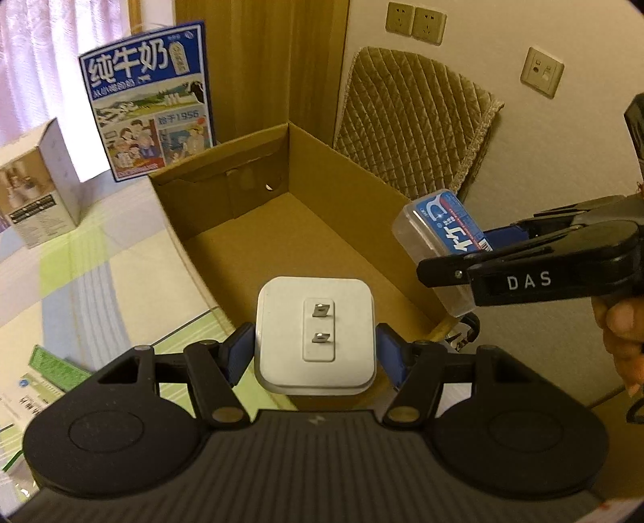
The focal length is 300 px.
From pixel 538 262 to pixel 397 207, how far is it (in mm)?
228

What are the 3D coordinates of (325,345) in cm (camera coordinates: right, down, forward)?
(0.4, 4.0, 13.1)

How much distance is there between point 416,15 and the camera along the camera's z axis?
1.747 feet

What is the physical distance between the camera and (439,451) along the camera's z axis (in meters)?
0.046

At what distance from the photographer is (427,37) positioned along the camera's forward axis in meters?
0.553

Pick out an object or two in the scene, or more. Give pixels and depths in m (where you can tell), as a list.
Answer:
- checked tabletop (101, 262): 0.375 m
- open cardboard box (226, 201): 0.414 m
- clear floss pick case (443, 229)
- white plug adapter (316, 290): 0.149 m
- blue milk carton (149, 105): 0.413 m

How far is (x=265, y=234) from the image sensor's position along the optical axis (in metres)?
0.432

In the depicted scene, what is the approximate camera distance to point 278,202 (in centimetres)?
47.5

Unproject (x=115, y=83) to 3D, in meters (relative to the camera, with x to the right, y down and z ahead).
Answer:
(-0.337, -0.289, 0.354)

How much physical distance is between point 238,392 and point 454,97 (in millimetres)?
679

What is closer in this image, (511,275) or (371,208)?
(511,275)

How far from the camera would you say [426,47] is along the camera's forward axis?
57.2cm

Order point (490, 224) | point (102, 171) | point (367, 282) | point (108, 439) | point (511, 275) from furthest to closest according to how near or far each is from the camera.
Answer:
point (490, 224) → point (102, 171) → point (367, 282) → point (511, 275) → point (108, 439)

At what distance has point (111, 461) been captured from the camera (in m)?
0.037

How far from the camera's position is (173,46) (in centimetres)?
35.0

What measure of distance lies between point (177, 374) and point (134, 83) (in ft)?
1.659

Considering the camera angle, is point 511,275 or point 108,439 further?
point 511,275

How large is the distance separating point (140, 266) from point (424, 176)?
647 millimetres
